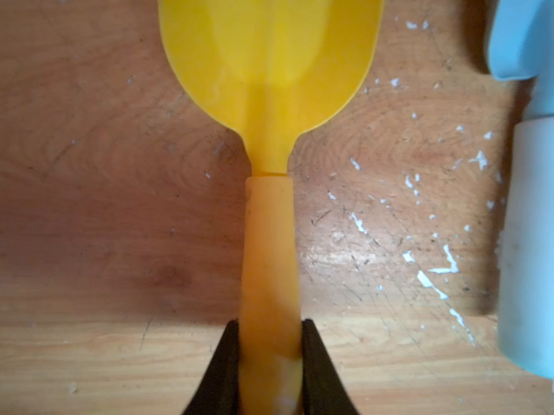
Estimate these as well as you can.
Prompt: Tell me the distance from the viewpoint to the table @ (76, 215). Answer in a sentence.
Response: The camera depth at the table @ (76, 215) is 9.4 cm.

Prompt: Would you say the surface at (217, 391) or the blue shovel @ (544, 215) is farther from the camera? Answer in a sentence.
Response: Of the two, the surface at (217, 391) and the blue shovel @ (544, 215), the farther is the blue shovel @ (544, 215).

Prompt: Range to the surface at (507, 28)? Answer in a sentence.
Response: Looking through the camera, the surface at (507, 28) is about 9.6 cm away.

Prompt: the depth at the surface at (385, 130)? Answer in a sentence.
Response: The camera sees the surface at (385, 130) at a depth of 10.1 cm.

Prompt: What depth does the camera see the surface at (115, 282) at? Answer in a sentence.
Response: The surface at (115, 282) lies at roughly 10.2 cm from the camera.

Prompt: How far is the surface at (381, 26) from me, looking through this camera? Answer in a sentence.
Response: Seen from the camera, the surface at (381, 26) lies at a depth of 9.1 cm.

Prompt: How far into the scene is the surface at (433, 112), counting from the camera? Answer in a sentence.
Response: The estimated depth of the surface at (433, 112) from the camera is 10.2 cm.

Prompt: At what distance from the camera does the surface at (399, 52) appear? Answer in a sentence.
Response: The z-distance from the camera to the surface at (399, 52) is 9.4 cm.

